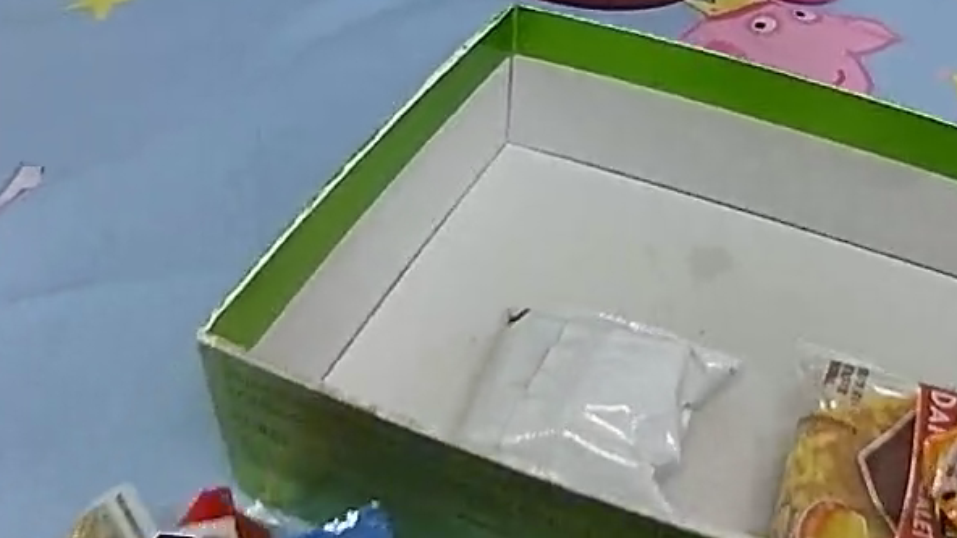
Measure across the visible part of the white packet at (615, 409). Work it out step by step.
Real span ~ 6.3 cm
Edges: (489, 360), (685, 436)
Span in the image = sqrt((685 - 489)**2 + (436 - 360)**2) = 210 px
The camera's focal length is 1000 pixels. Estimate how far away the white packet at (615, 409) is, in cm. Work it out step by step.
Depth = focal length * real span / span in the image = 1000 * 6.3 / 210 = 30.0 cm
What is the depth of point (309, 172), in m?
0.411
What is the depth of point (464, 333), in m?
0.348
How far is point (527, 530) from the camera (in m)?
0.240
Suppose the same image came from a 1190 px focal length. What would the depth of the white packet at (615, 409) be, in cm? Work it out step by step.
Depth = focal length * real span / span in the image = 1190 * 6.3 / 210 = 35.7 cm
